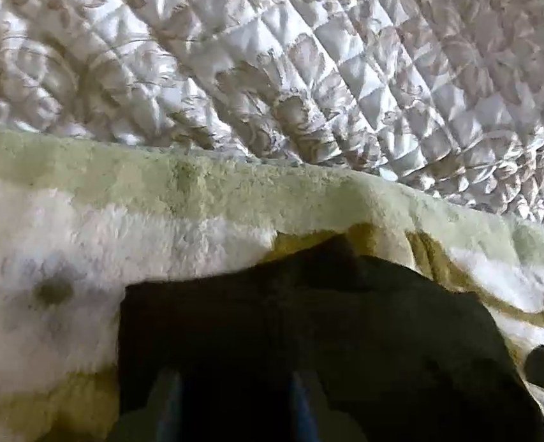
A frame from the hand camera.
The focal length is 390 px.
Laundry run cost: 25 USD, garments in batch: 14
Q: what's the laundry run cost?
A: 25 USD
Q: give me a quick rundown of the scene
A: A black piece of fabric, probably a garment, lies on a fuzzy blanket in green, white and brownish-yellow. Behind it is a shiny, silvery quilted surface with a diamond-like pattern.
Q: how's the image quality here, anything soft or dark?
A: It's a bit soft and dim, with the dark fabric losing most of its detail in shadow.
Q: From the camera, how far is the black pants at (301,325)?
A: 150 mm
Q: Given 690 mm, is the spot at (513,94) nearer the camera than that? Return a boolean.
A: true
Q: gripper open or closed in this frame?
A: Can't tell from this view
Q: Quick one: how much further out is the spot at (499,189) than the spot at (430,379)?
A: 254 mm
